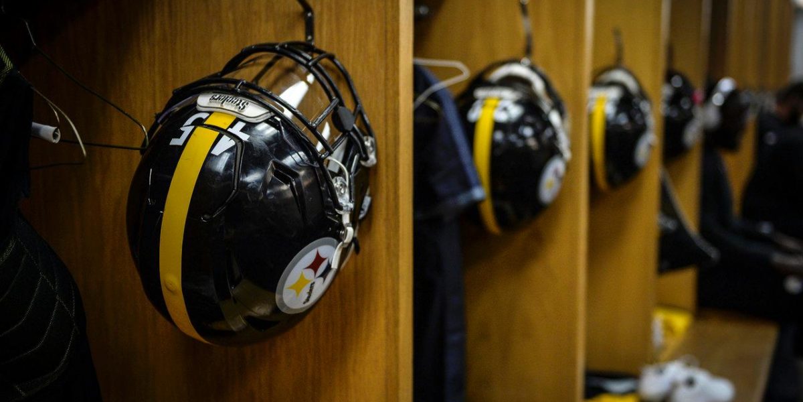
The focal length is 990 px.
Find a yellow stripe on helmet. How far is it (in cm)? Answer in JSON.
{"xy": [180, 218], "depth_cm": 93.8}
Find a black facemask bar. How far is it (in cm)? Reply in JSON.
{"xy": [263, 95], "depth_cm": 101.1}
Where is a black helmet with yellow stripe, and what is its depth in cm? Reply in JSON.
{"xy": [250, 192], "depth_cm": 94.9}
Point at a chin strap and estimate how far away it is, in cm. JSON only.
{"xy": [344, 208], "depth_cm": 101.3}
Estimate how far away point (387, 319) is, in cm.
113.0
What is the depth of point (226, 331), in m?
0.991
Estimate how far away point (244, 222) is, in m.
0.949
